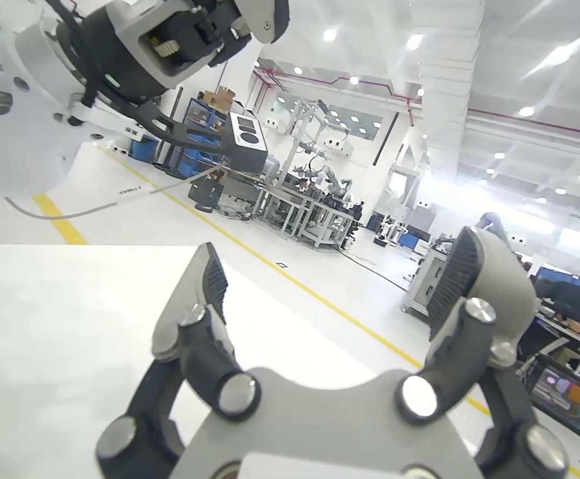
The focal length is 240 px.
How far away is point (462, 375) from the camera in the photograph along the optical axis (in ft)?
0.18

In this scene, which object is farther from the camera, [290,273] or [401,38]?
[401,38]

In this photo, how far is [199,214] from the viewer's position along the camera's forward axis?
3511mm

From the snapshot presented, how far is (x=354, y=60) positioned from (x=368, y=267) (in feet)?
15.12

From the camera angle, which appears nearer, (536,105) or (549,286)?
(549,286)

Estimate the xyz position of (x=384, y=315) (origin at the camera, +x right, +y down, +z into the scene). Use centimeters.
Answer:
(112.0, 87.9, 267.3)

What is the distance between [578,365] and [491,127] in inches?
187.99

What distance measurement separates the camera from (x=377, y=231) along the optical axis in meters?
6.03

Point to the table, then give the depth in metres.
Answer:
(48, 311), 0.413 metres

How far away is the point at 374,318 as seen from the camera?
250.0 centimetres

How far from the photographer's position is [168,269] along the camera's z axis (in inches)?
25.37

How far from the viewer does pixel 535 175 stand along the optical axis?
15.352 ft

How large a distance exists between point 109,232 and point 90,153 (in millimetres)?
2669

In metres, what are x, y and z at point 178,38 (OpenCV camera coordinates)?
(-0.074, -0.138, 0.171)

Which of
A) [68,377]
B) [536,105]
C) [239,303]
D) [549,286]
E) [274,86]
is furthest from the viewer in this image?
[274,86]

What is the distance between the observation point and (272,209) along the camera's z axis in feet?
14.84

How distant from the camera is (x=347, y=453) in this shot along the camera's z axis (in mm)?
49

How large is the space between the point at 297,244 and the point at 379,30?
4.08 m
